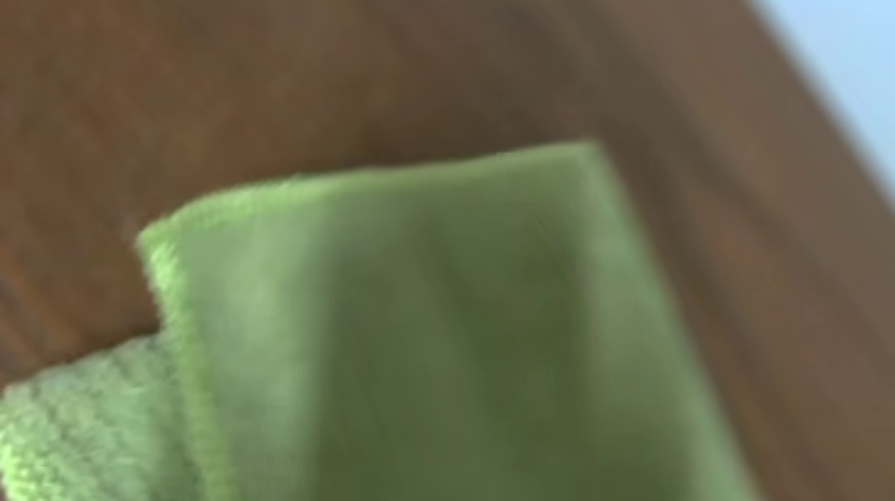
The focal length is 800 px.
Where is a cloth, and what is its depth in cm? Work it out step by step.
Pixel: (416, 367)
Edges: (5, 488), (712, 397)
Span in the image = sqrt((712 - 5)**2 + (488 - 397)**2) = 713 px
Physical span ~ 17.8 cm
Distance from the camera = focal length * physical span / span in the image = 800 * 17.8 / 713 = 20.0 cm
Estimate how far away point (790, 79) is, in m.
0.310
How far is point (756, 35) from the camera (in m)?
0.307
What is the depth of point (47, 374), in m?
0.154
